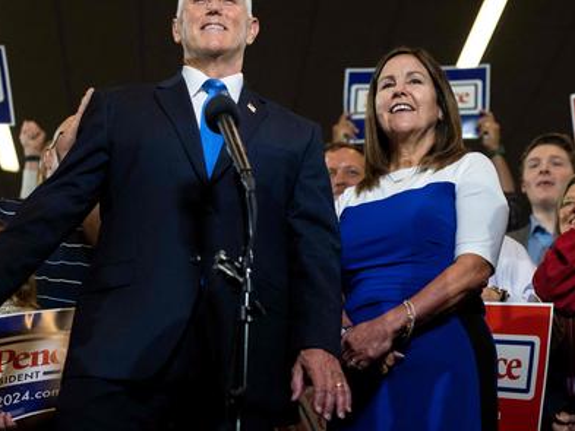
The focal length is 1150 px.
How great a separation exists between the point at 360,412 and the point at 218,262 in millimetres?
835

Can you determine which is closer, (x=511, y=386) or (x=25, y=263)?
(x=25, y=263)

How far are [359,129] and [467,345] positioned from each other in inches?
136

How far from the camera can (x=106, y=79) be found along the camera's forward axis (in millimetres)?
9985

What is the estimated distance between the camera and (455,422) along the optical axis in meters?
2.79

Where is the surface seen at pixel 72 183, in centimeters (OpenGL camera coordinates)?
(-49, 7, -259)

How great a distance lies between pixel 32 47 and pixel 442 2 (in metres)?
3.31

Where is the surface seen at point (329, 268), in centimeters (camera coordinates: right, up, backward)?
(10, -12, -260)

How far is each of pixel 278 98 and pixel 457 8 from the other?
220 centimetres

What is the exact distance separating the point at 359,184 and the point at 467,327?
0.54 meters

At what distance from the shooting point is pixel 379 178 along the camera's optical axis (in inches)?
124

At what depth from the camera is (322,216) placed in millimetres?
2648

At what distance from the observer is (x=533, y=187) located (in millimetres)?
5047

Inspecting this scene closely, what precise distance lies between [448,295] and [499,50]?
7069mm

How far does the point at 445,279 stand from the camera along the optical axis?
2.82 meters

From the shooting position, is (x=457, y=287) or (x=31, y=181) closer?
(x=457, y=287)

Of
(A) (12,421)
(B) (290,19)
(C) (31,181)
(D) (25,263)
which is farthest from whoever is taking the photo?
(B) (290,19)

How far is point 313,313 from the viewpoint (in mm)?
2536

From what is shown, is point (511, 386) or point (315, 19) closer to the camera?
point (511, 386)

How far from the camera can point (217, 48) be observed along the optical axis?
2737 mm

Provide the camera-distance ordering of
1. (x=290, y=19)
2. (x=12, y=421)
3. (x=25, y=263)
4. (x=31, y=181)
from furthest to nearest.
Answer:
1. (x=290, y=19)
2. (x=31, y=181)
3. (x=12, y=421)
4. (x=25, y=263)

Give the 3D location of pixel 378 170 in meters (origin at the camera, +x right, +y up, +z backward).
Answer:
(0.25, 0.12, -3.18)

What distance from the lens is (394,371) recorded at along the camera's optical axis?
2.86 meters
